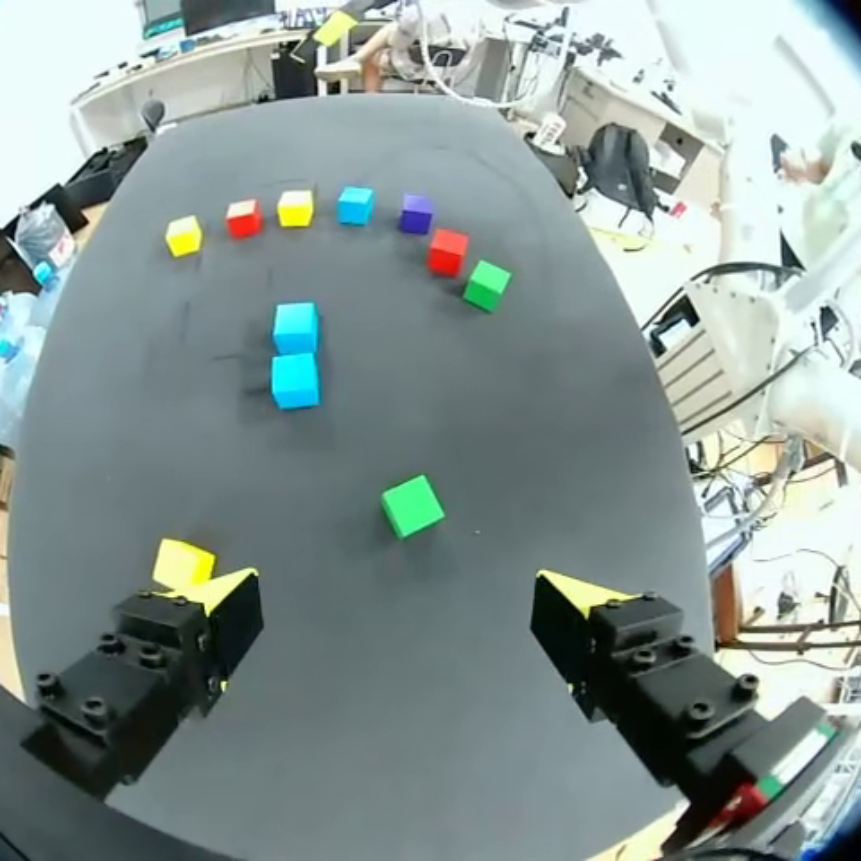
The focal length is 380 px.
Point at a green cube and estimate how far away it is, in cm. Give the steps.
Location: (411, 506)
Edge pixels: (387, 518), (432, 495)
Span in pixels = √((432 - 387)² + (518 - 495)²) = 51 px
Real span ≈ 3.1 cm
Depth = focal length · real span / span in pixels = 380 · 3.1 / 51 = 23.1 cm
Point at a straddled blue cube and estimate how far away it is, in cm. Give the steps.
Location: (293, 372)
Edge pixels: (292, 356), (297, 408)
Span in pixels = √((297 - 292)² + (408 - 356)²) = 52 px
Real span ≈ 3.8 cm
Depth = focal length · real span / span in pixels = 380 · 3.8 / 52 = 27.8 cm
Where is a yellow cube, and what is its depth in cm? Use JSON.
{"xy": [296, 205], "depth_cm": 32.4}
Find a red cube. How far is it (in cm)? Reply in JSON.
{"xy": [447, 246], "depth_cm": 31.1}
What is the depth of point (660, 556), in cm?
25.6
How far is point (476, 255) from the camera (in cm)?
35.0
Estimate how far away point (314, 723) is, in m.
0.203
